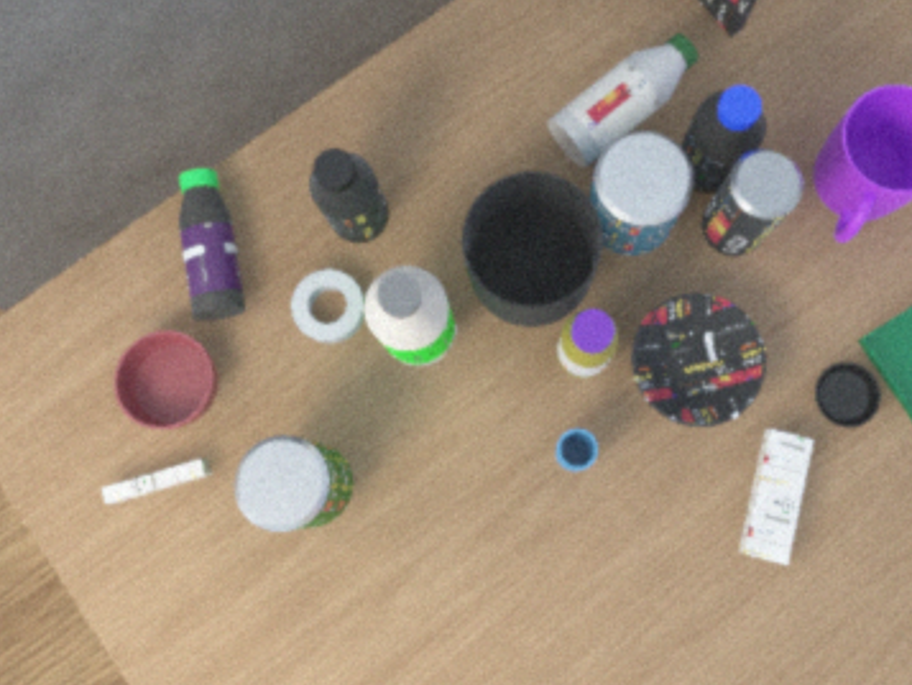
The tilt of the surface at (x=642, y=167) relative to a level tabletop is 0 deg.
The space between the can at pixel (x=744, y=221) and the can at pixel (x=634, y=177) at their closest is 0.9 inches.
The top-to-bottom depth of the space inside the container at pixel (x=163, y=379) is 1.3 inches.
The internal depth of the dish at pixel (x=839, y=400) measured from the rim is 0.4 inches.
